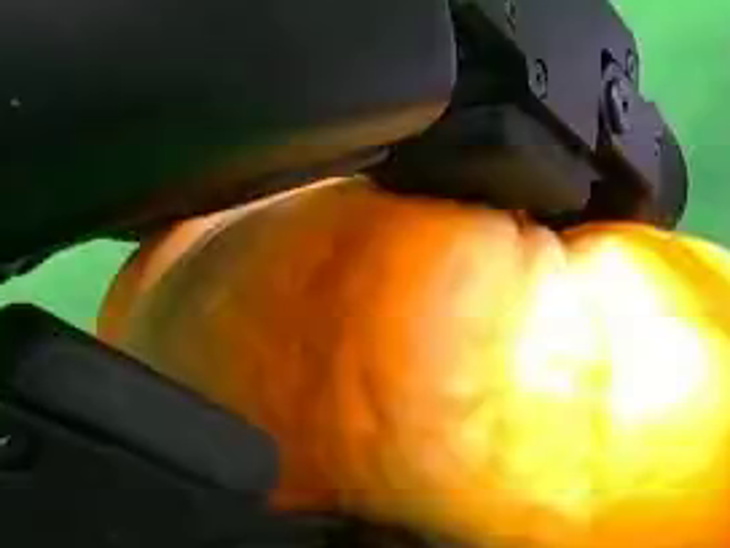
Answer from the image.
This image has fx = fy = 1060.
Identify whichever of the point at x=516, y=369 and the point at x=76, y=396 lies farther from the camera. the point at x=516, y=369
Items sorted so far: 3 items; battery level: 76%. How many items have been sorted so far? 3 items.
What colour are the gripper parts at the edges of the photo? The gripper parts are black.
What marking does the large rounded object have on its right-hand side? A bright, glaring highlight.
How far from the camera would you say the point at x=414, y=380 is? 0.114 m
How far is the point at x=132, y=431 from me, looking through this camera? 0.087 m
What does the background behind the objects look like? The background is a plain green surface.
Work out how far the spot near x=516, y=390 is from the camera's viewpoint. 0.118 m
